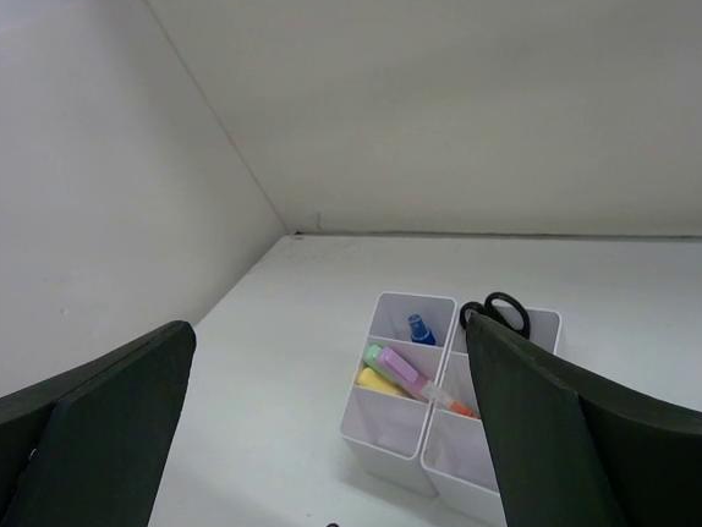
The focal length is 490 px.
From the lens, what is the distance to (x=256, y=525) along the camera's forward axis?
0.52 metres

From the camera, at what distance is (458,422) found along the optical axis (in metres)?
0.43

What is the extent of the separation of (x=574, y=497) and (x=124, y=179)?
2.946 ft

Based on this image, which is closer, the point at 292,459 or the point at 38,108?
the point at 292,459

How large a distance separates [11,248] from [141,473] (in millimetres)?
766

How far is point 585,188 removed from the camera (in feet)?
2.14

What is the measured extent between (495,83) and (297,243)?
1.714 ft

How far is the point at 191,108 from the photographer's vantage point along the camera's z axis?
93.6 cm

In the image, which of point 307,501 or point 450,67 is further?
point 450,67

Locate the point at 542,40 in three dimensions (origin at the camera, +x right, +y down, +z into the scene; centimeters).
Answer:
(22.1, -25.7, 55.8)

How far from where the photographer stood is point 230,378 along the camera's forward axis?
0.74m

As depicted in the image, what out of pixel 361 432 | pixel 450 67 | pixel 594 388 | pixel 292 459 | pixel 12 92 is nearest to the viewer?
pixel 594 388

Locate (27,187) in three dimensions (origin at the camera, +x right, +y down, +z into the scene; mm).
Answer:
(-497, -117, 730)

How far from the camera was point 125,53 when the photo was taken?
2.756 feet

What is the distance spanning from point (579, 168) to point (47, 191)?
788mm

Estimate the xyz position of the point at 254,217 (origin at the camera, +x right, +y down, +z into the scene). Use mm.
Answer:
(-210, -101, 1054)

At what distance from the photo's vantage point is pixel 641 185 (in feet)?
1.99

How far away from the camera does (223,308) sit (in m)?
0.92

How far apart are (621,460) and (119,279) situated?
888mm

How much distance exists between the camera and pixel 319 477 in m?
0.54

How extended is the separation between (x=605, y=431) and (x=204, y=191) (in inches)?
37.96

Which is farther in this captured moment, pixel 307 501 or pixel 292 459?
pixel 292 459

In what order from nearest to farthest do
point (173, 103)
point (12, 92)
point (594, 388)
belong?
point (594, 388) < point (12, 92) < point (173, 103)
